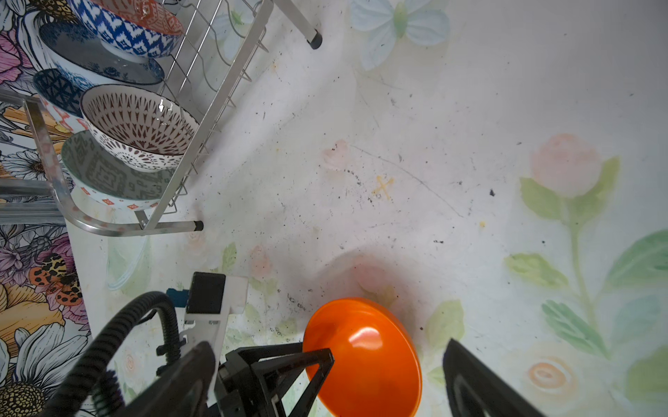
Query: If the dish rack at <156, 226> were knocked straight sideways toward the farther of the photo's left and right edges, which edge would it head for, left or right?
Result: right
Query: Does a rightward nudge carry the dish rack at <156, 226> away from the centre or toward the centre of the image?
Result: toward the centre
